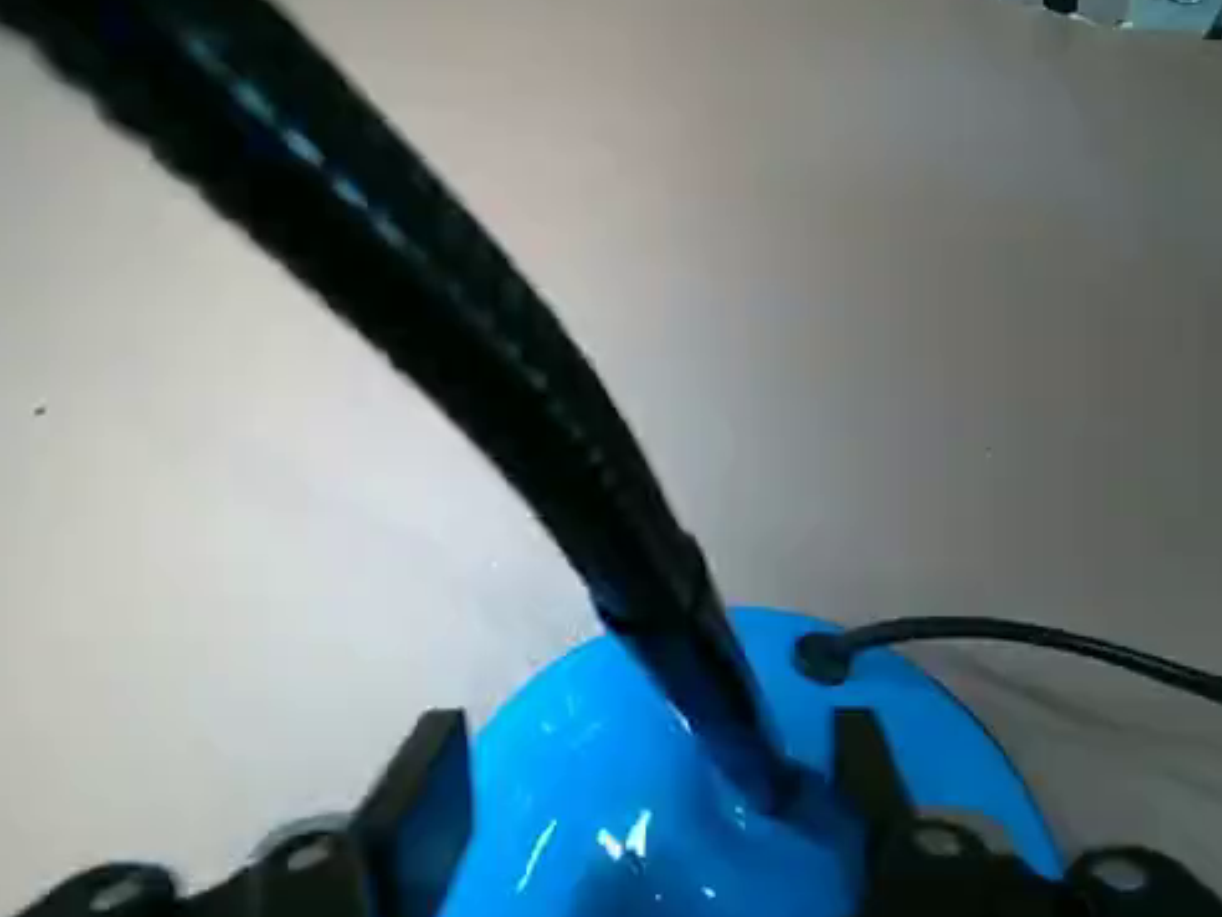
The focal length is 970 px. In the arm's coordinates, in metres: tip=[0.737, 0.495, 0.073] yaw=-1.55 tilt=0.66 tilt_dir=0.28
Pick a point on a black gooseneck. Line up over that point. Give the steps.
Black gooseneck: pixel (493, 349)
Where the gripper would land: (715, 781)
Offset right in the picture ≈ 0.018 m, after correcting for the viewing angle (in raw pixels, the point is left of the landing spot)
Offset up in the picture ≈ 0.004 m
Picture right, in the arm's axes = (cos(yaw), sin(yaw)) = (cos(-1.55), sin(-1.55)) = (0.021, -1.000)
Picture up, in the arm's axes = (-sin(yaw), cos(yaw)) = (1.000, 0.021)
Move = offset right · picture right + offset up · picture up = 0.018 · (0.021, -1.000) + 0.004 · (1.000, 0.021) = (0.004, -0.018) m
New position = tip + move = (0.737, 0.495) + (0.004, -0.018) = (0.741, 0.477) m
Length of the move = √(0.004² + (-0.018)²) = 0.018 m
Lined up before moving (within 0.02 m)? 0.018 < 0.02, so yes
